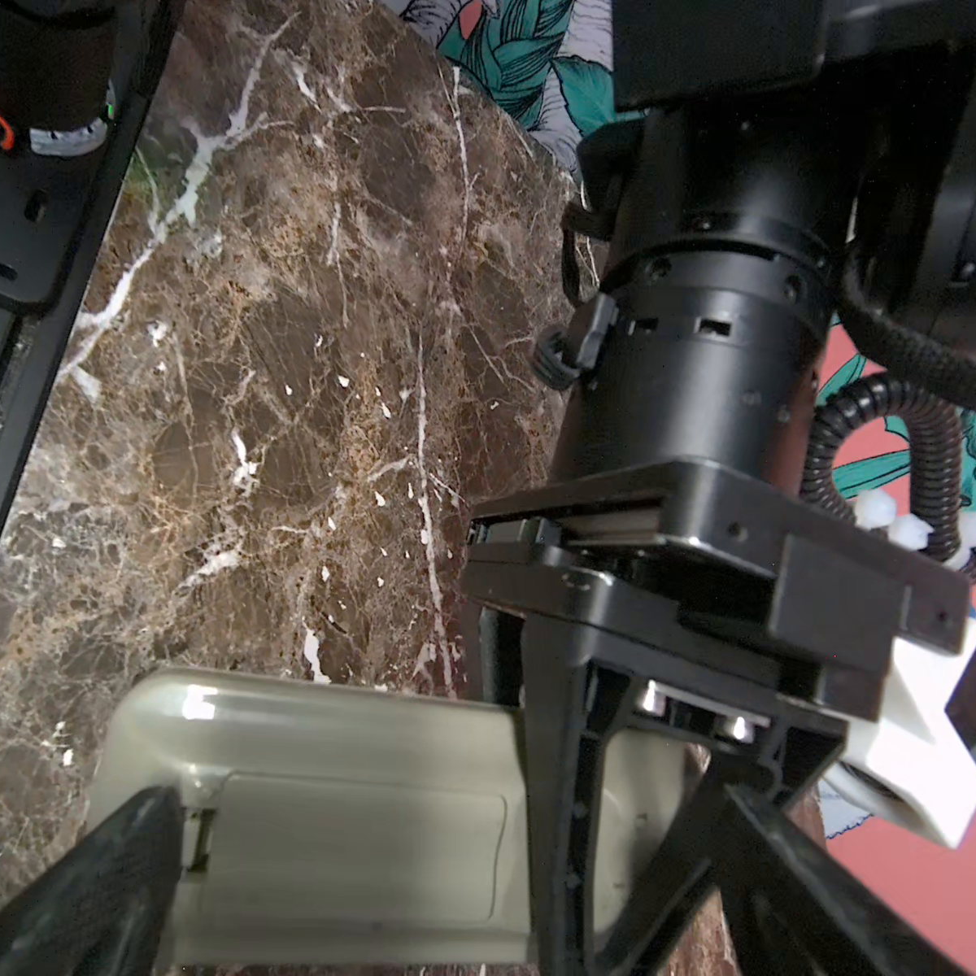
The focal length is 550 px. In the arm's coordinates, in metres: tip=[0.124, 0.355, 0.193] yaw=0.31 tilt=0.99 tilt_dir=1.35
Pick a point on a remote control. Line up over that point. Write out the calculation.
Remote control: at (343, 812)
Spot straight below the gripper: (393, 809)
Offset right in the image ~ -0.009 m
Offset up in the image ~ 0.000 m
Image right, in the arm's axes = (cos(yaw), sin(yaw)) = (cos(0.31), sin(0.31)) = (0.952, 0.305)
Image up, in the arm's axes = (-sin(yaw), cos(yaw)) = (-0.305, 0.952)
Move = offset right * image right + offset up * image up = -0.009 * (0.952, 0.305) + 0.000 * (-0.305, 0.952) = (-0.009, -0.003) m
Target = tip + move = (0.124, 0.355) + (-0.009, -0.003) = (0.115, 0.352) m
Distance to move = sqrt((-0.009)**2 + (-0.003)**2) = 0.009 m
Lined up before moving (within 0.02 m)? 0.009 < 0.02, so yes
